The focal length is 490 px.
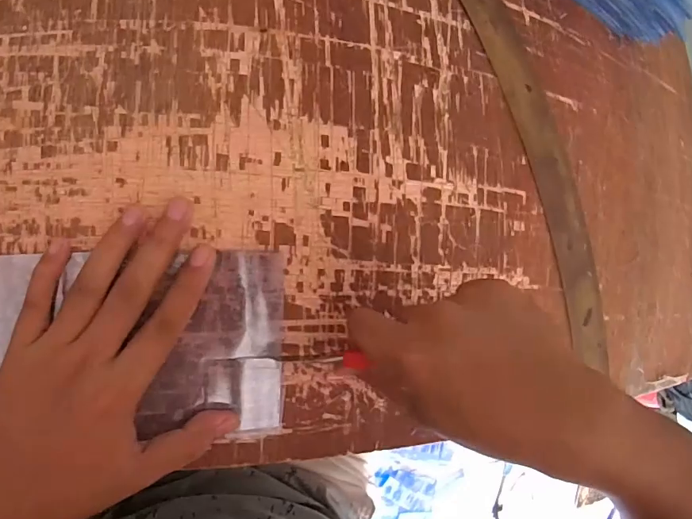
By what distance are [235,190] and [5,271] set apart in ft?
0.435

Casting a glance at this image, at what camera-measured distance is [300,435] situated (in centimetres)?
28.5

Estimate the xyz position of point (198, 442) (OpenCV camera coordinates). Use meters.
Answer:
(-0.077, 0.100, 0.243)

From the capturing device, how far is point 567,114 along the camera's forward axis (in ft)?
1.222

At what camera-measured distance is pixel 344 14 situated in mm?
285

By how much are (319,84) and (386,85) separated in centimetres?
4.6

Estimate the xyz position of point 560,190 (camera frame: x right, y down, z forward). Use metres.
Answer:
(0.175, -0.056, 0.364)

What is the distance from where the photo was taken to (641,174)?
0.417 m

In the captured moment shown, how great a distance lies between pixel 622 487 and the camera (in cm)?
23.6

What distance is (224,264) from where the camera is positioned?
0.857ft

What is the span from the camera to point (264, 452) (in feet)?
0.907

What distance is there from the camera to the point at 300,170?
0.905ft

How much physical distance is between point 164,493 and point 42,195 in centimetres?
26.0

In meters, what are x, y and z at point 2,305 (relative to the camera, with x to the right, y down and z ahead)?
(-0.177, 0.022, 0.208)

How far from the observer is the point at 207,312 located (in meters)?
0.258
